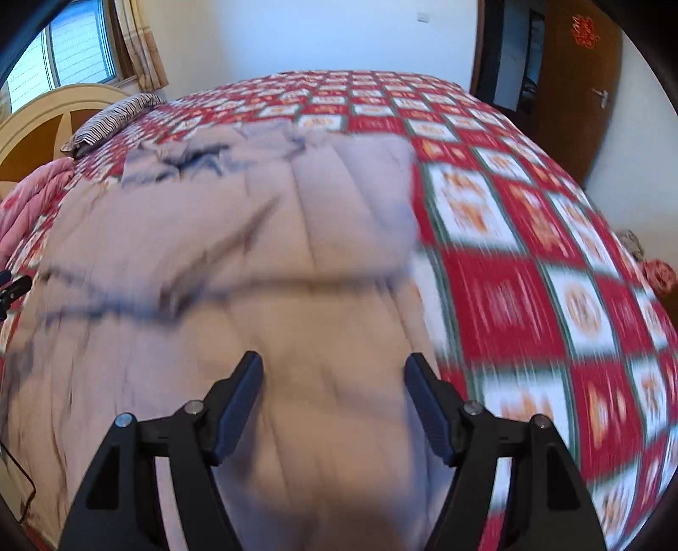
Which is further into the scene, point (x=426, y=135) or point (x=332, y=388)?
point (x=426, y=135)
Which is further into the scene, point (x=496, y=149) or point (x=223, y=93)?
point (x=223, y=93)
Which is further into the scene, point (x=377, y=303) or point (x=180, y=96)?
point (x=180, y=96)
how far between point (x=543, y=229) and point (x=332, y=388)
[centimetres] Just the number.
26.5
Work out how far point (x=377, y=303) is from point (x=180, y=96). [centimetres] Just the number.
238.9
